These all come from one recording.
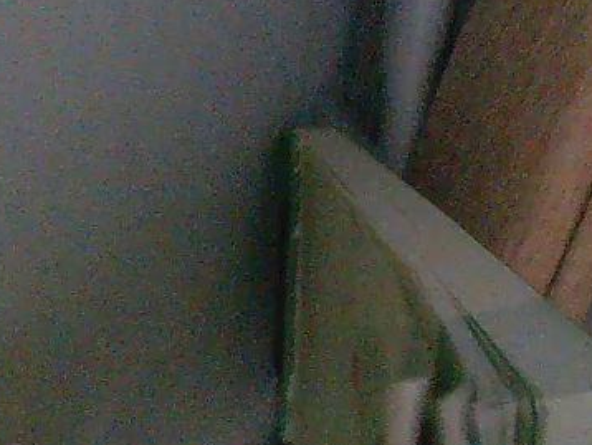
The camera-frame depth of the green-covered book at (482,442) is 58 mm.
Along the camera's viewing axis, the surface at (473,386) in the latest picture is 61 mm out.
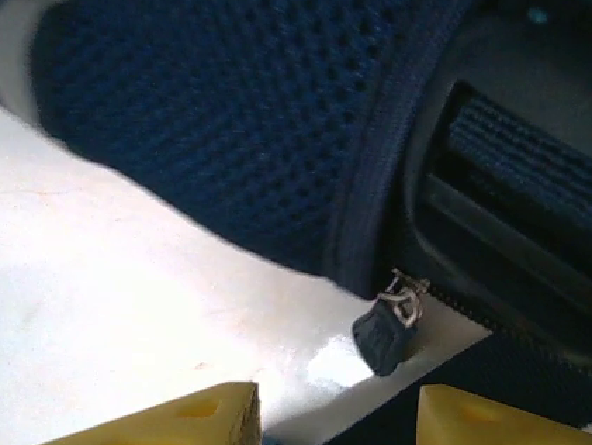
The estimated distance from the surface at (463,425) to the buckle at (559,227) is 33 mm.
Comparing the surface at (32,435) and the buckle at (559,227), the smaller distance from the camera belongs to the buckle at (559,227).
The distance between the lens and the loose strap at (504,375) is 110 mm.
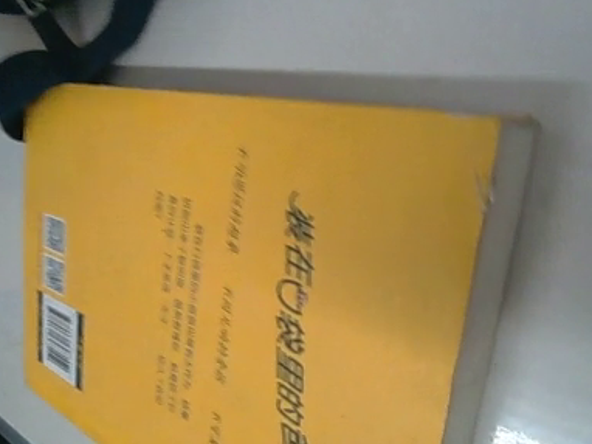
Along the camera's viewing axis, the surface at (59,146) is 245 mm out.
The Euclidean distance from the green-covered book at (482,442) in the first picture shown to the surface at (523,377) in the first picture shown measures 7 mm.
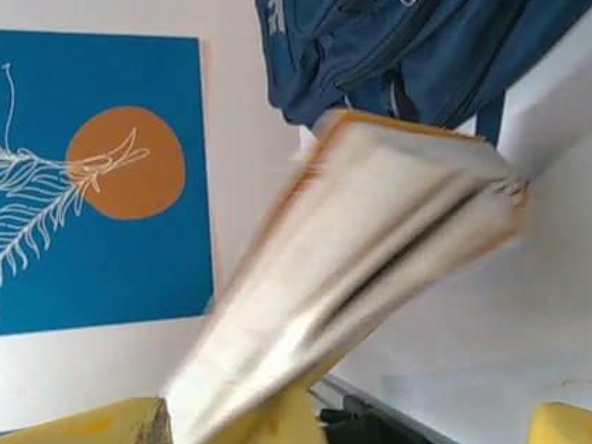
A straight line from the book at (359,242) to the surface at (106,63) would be 780 mm long.
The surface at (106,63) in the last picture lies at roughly 813 mm from the camera.
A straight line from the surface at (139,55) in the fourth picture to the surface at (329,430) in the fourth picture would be 593 mm long.
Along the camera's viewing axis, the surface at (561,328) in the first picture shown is 67 mm out.
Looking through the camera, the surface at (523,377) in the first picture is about 59 mm away.
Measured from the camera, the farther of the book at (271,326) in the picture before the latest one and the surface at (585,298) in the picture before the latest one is the book at (271,326) in the picture before the latest one.
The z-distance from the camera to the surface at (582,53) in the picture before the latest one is 134 mm.
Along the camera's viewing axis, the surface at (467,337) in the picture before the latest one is 137 mm out.
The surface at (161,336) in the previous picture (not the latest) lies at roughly 207 mm from the camera.
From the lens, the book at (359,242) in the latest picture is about 123 mm away.
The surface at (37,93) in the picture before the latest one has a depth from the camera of 249 mm.
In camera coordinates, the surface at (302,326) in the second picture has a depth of 137 mm.
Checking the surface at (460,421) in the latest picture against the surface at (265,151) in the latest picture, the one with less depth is the surface at (460,421) in the latest picture.
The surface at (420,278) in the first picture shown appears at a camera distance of 75 mm.
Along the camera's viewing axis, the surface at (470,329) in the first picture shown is 68 mm out.
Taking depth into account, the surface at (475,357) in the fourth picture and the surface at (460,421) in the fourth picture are 57 mm apart.
